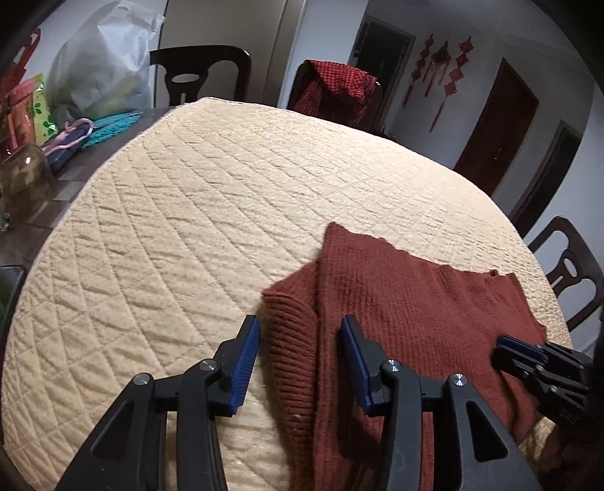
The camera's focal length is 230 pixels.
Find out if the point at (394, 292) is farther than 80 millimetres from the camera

Yes.

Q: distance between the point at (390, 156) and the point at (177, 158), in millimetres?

408

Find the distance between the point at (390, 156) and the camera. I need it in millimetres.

433

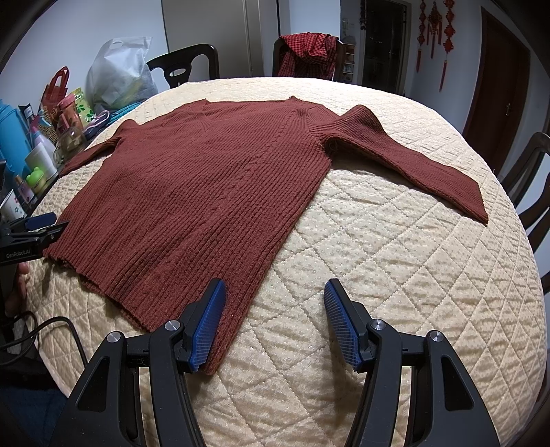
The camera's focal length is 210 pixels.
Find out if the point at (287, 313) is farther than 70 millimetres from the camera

Yes.

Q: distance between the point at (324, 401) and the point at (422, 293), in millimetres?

93

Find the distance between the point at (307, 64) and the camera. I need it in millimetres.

797

